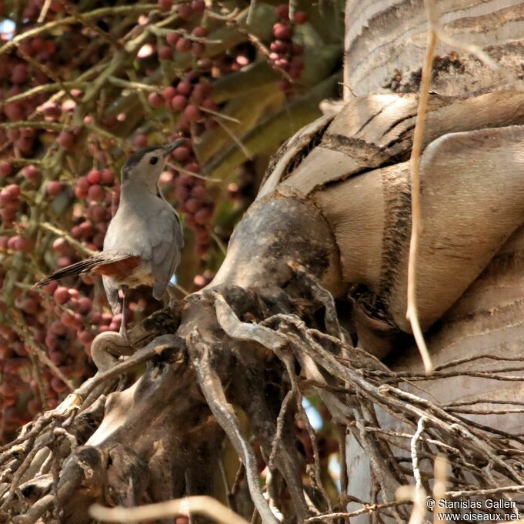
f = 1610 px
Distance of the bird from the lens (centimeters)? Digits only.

124.7

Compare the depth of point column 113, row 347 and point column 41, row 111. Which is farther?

point column 41, row 111

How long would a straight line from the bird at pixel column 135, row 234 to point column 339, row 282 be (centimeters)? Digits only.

22.6

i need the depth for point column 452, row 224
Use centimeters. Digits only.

100.5

